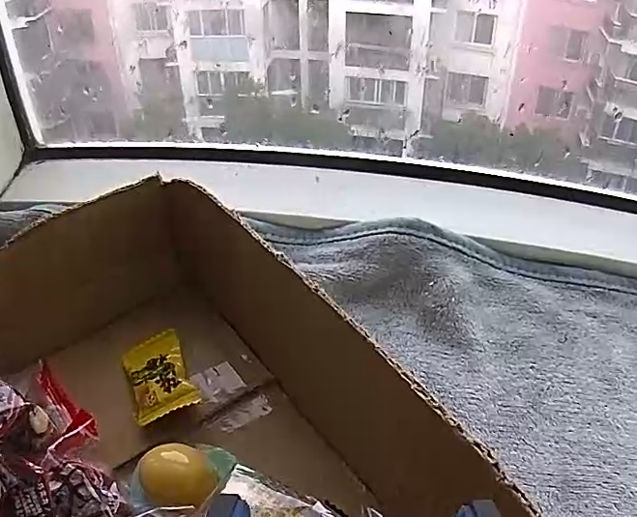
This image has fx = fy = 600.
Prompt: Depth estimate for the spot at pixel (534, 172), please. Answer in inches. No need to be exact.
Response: Estimated at 13 inches.

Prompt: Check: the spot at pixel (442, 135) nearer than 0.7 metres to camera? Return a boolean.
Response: true

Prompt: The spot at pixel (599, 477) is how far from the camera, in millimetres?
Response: It's about 213 millimetres away.

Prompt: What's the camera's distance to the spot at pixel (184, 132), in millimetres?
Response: Approximately 348 millimetres.

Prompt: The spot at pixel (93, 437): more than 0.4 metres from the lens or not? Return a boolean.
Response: false

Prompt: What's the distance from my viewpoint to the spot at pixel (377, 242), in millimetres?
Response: The spot at pixel (377, 242) sits about 294 millimetres away.

